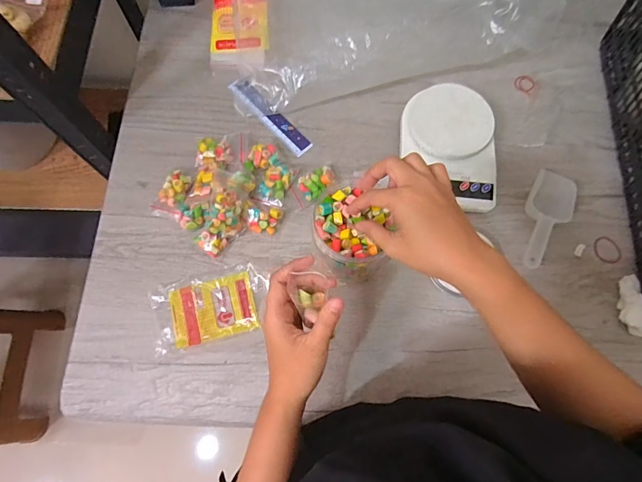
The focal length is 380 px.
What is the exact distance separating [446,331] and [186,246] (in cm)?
34.3

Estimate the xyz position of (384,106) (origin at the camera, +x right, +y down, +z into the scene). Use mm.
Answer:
(93, -198, 560)

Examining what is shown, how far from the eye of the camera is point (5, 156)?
2.598ft

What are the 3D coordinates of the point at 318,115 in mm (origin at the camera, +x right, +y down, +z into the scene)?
(-4, -184, 554)

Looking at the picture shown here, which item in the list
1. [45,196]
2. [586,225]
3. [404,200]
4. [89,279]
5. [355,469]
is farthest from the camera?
[45,196]

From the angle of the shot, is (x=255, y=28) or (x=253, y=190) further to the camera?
(x=255, y=28)

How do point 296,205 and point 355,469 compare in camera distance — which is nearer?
point 355,469

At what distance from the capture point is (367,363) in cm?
45.6

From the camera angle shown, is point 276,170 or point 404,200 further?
point 276,170

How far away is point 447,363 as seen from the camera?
454mm

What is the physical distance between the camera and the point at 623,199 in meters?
0.52

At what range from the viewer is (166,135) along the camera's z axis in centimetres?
53.7

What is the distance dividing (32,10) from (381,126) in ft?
1.53

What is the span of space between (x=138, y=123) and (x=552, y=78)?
0.63m

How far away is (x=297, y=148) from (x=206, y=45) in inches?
9.46

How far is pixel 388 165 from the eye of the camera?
1.084ft

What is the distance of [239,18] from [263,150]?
217mm

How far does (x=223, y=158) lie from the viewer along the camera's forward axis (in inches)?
20.46

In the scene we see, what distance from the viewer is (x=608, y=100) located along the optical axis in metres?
0.56

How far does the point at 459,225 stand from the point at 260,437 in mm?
237

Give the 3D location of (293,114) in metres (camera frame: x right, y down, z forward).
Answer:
(-0.040, -0.186, 0.556)

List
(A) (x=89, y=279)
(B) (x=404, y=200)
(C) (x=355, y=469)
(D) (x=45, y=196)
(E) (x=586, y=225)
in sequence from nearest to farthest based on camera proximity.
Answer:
1. (C) (x=355, y=469)
2. (B) (x=404, y=200)
3. (A) (x=89, y=279)
4. (E) (x=586, y=225)
5. (D) (x=45, y=196)

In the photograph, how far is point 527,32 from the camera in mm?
528
